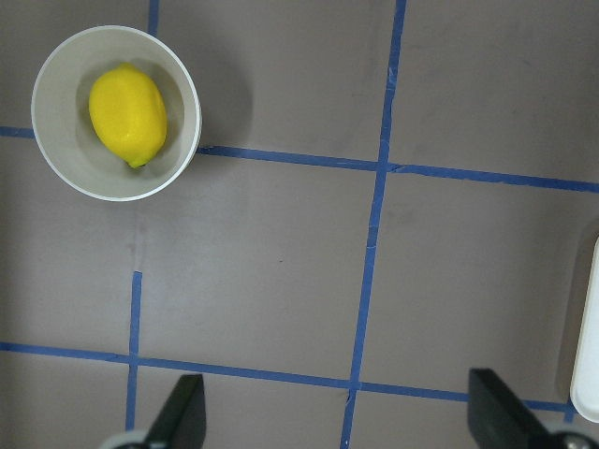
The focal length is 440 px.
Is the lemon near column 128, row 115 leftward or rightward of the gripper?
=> Left.
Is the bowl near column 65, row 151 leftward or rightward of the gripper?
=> Left.
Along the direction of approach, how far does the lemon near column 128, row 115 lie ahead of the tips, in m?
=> 0.249 meters.
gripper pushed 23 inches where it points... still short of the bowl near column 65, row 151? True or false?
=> False.
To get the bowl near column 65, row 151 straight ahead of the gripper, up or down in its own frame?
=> Up.
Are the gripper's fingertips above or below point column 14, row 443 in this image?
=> Above.
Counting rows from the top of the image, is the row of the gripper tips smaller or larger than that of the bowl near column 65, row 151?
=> Larger.
